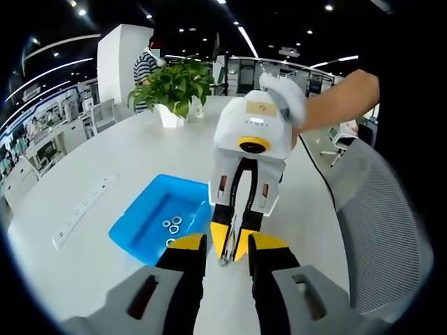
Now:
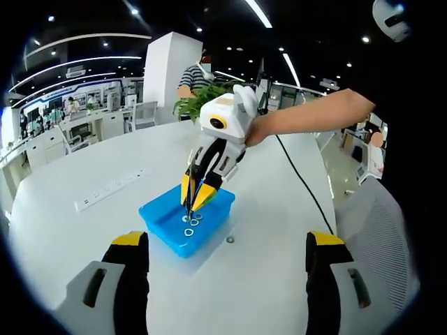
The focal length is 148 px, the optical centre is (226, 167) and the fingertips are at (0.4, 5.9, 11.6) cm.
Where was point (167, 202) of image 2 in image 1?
[137, 213]
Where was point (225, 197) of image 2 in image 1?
[200, 191]
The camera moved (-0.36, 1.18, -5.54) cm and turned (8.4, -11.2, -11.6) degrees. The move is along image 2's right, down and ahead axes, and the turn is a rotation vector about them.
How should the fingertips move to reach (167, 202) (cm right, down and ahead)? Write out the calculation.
Same point in image 1: (137, 213)
Lens distortion: too large to triangulate
Estimated depth ≈ 29.5 cm
Right of the camera ≈ -12.6 cm
Down from the camera ≈ 7.4 cm
From the fingertips = (right, down, depth) - fingertips = (-12.6, 7.4, 29.5) - (0.4, 5.9, 11.6) = (-13.0, 1.5, 17.9) cm
Is that point where the fingertips would close? no
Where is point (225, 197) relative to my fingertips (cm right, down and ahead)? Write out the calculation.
Same point in image 1: (200, 191)
Lens distortion: small
Corrected for the turn = (200, 191) rotated by (-8.4, 11.2, 11.6) degrees = (222, 210)
Disparity in y = 210 - 197 = 13 px
Pixels from centre = 210 - 167 = 43 px
Depth = (focal length × move down - pixels from centre × move ahead) / disparity = (148 × 1.18 - 43 × (-5.54)) / 13 = (174.64 - (-238.22)) / 13 = 412.86 / 13 = 31.8 cm
Right of the camera = (x - centre x) × depth / focal length = (225 - 226) × 31.8 / 148 = -0.2 cm
Down from the camera = (y - centre y) × depth / focal length = (197 - 167) × 31.8 / 148 = 6.4 cm
From the fingertips = (right, down, depth) - fingertips = (-0.2, 6.4, 31.8) - (0.4, 5.9, 11.6) = (-0.6, 0.5, 20.2) cm
Is that point where the fingertips would close? no
